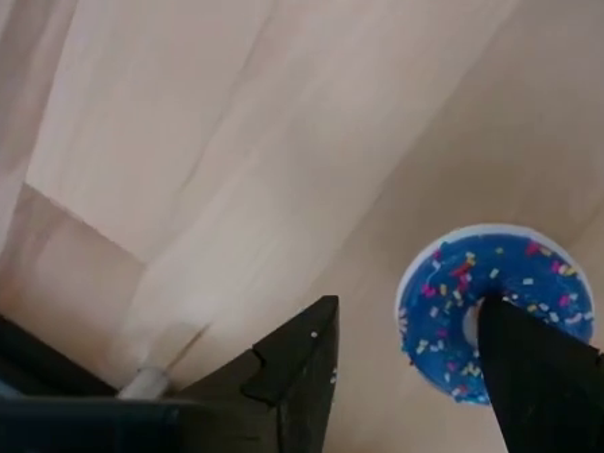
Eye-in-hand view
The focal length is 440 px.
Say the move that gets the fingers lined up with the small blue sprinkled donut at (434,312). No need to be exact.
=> Getting the TCP in line with the small blue sprinkled donut at (434,312) takes 1 cm to the right and 0 cm up.
